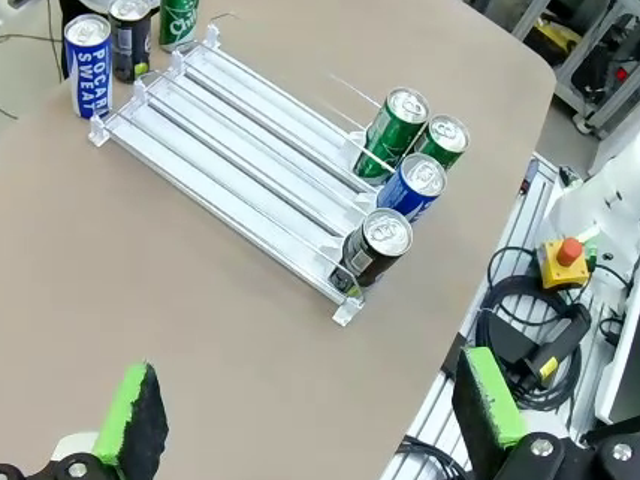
[request] What's the depth to the spot at pixel (x=0, y=47)?
1) 1.68 metres
2) 0.91 metres
[reply] 1) 1.68 metres
[request] How far is the spot at pixel (x=610, y=91) from where the picture was taken?
1) 2.27 metres
2) 6.09 metres
3) 3.72 metres
[reply] 1) 2.27 metres
[request] Along the viewing direction, how far away is the spot at pixel (x=634, y=54)?
1) 2.23 metres
2) 1.09 metres
[reply] 1) 2.23 metres
